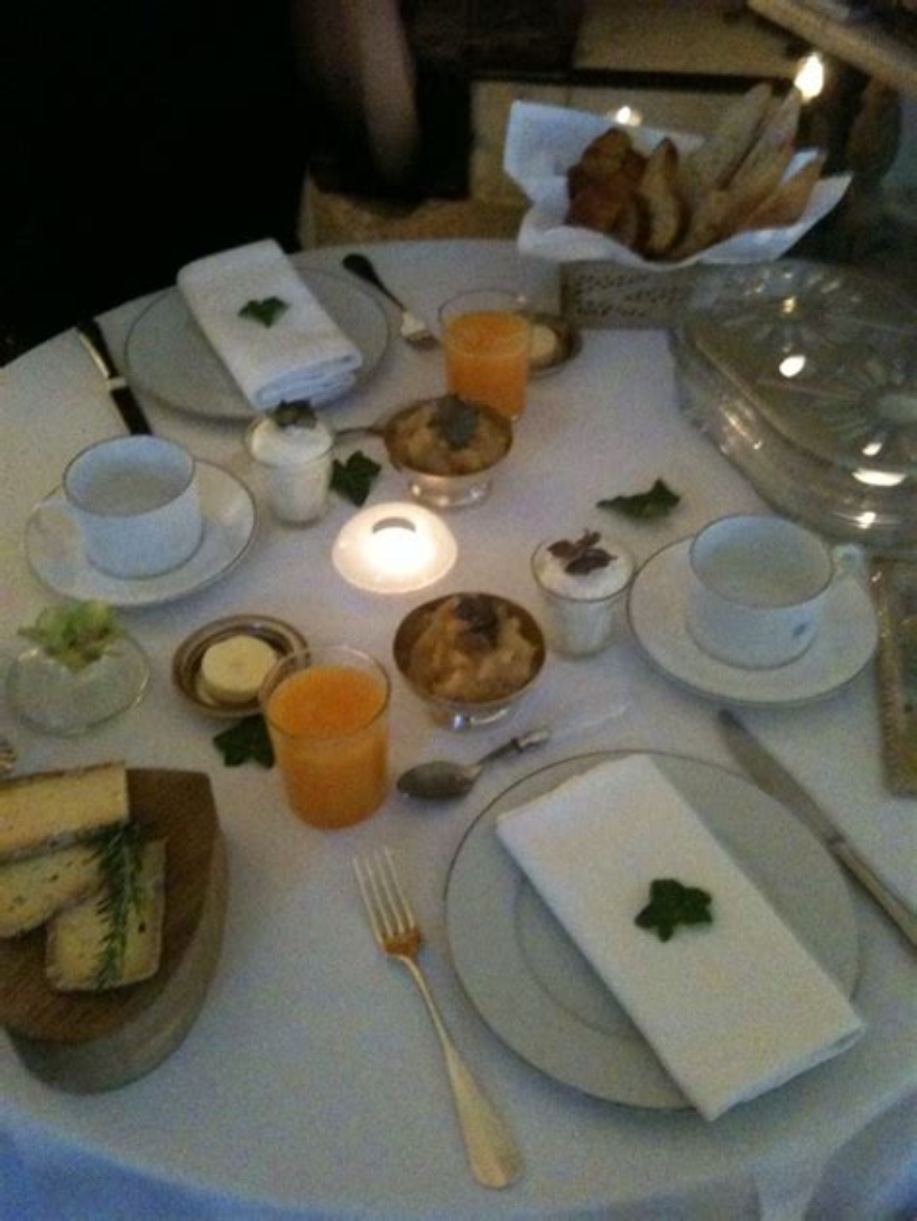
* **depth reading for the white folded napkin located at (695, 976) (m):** 1.001
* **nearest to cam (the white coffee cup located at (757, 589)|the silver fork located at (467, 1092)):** silver fork
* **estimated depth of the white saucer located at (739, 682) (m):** 1.187
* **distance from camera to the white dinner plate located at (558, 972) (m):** 1.022
